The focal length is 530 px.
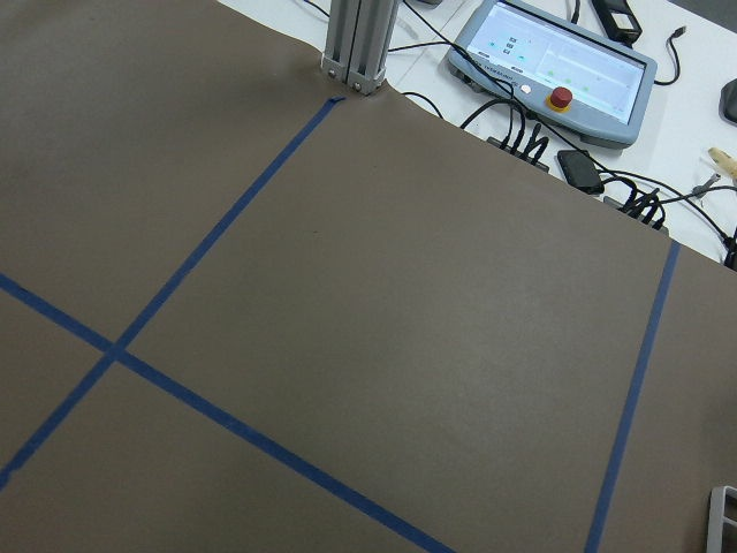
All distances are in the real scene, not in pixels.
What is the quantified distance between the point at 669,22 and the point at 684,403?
81.7 centimetres

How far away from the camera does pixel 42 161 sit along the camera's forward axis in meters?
0.487

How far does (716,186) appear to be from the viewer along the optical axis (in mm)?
782

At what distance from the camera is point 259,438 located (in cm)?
40.3

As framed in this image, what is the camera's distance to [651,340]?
1.668ft

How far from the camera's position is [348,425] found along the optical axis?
41.9 centimetres

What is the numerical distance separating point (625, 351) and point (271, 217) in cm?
35.5

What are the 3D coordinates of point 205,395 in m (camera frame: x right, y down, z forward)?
(-0.127, 0.093, 0.411)

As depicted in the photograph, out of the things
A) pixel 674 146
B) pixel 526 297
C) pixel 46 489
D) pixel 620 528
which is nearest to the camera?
pixel 46 489

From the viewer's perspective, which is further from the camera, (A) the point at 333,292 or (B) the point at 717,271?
(B) the point at 717,271

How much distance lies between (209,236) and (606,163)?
58.0 centimetres

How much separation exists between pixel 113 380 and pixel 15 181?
0.215 meters

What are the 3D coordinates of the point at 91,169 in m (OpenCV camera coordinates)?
(-0.258, -0.097, 0.493)

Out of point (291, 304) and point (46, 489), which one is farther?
point (291, 304)

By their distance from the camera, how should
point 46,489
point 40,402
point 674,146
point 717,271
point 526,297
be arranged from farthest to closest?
1. point 674,146
2. point 717,271
3. point 526,297
4. point 40,402
5. point 46,489

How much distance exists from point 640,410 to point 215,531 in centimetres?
36.5

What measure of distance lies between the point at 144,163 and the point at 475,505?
0.420m

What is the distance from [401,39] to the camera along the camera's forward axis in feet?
2.702

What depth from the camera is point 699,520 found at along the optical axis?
1.414 feet

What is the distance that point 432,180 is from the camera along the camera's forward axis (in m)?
0.559

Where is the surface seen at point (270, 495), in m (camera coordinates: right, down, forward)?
(-0.072, 0.160, 0.385)

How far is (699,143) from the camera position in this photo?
826 mm

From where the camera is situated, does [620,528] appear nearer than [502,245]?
Yes
